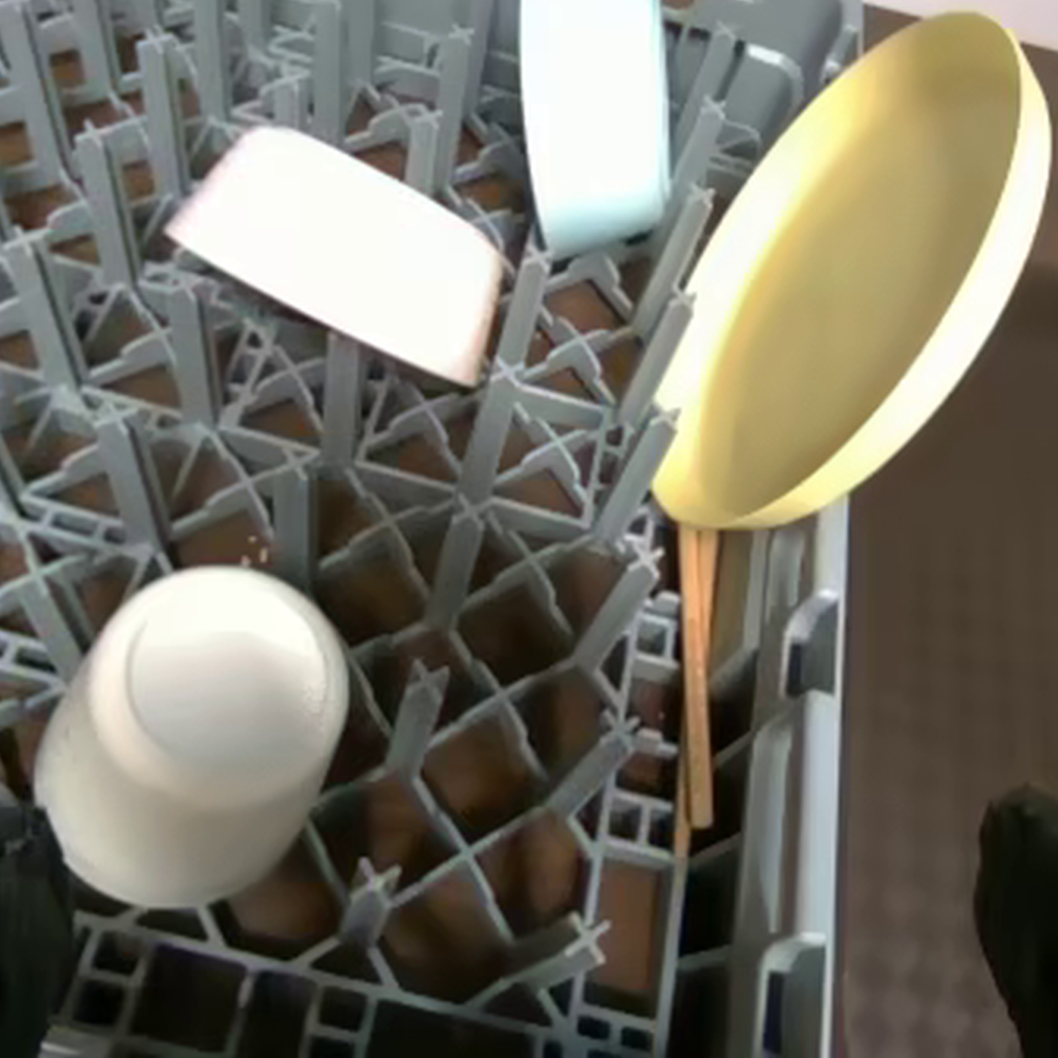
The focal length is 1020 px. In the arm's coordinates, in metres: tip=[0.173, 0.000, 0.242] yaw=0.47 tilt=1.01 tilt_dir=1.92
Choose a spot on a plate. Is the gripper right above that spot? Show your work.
Plate: pixel (858, 274)
Spot straight below the gripper: (345, 1024)
Error right in the image ~ 0.151 m
Error up in the image ~ 0.228 m
Image right, in the arm's axes = (cos(yaw), sin(yaw)) = (cos(0.47), sin(0.47)) = (0.892, 0.453)
Image up, in the arm's axes = (-sin(yaw), cos(yaw)) = (-0.453, 0.892)
Move = error right * image right + error up * image up = 0.151 * (0.892, 0.453) + 0.228 * (-0.453, 0.892) = (0.031, 0.272) m
Target = tip + move = (0.173, 0.000) + (0.031, 0.272) = (0.204, 0.272) m
Distance to move = sqrt(0.031**2 + 0.272**2) = 0.274 m
Lined up (within 0.02 m)? 0.274 >= 0.02, so no
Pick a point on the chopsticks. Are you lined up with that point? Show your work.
Chopsticks: pixel (692, 682)
Spot straight below the gripper: (345, 1024)
Error right in the image ~ 0.109 m
Error up in the image ~ 0.107 m
Image right, in the arm's axes = (cos(yaw), sin(yaw)) = (cos(0.47), sin(0.47)) = (0.892, 0.453)
Image up, in the arm's axes = (-sin(yaw), cos(yaw)) = (-0.453, 0.892)
Move = error right * image right + error up * image up = 0.109 * (0.892, 0.453) + 0.107 * (-0.453, 0.892) = (0.049, 0.145) m
Target = tip + move = (0.173, 0.000) + (0.049, 0.145) = (0.222, 0.145) m
Distance to move = sqrt(0.049**2 + 0.145**2) = 0.153 m
Lined up (within 0.02 m)? 0.153 >= 0.02, so no
